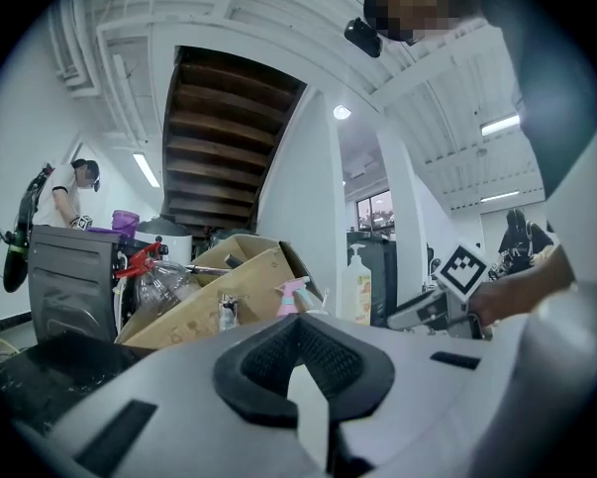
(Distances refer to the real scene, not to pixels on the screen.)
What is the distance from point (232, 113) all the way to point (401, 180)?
1822 millimetres

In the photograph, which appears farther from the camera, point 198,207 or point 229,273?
point 198,207

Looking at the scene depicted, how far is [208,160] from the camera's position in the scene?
148.4 cm

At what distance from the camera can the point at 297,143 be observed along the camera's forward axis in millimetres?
1413

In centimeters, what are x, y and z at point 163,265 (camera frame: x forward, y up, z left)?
(42.1, -9.8, 48.2)

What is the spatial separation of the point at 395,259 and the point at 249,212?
6.576 ft

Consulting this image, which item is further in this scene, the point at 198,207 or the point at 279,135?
the point at 198,207

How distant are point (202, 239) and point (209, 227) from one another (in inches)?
8.62

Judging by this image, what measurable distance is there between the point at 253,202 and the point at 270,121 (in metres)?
1.08

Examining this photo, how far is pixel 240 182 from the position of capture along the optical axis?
1743 mm

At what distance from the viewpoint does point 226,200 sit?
1.95 meters

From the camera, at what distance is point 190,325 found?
0.28 metres

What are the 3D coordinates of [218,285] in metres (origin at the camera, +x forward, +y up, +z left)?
(0.320, -0.111, 0.190)

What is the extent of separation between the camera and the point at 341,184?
0.94 meters

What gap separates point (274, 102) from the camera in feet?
3.92

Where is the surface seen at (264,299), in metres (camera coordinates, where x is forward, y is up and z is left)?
(0.363, -0.156, 0.086)

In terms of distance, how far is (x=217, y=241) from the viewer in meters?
1.26

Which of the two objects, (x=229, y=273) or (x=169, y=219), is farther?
(x=169, y=219)

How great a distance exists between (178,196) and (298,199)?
1.71 m

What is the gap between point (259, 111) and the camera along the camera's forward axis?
1.19 metres

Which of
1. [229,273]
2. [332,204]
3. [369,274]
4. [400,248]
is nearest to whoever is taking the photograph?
[229,273]

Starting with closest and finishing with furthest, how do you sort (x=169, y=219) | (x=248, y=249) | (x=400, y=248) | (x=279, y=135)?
(x=248, y=249) < (x=169, y=219) < (x=400, y=248) < (x=279, y=135)

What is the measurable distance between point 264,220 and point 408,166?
6.033 feet
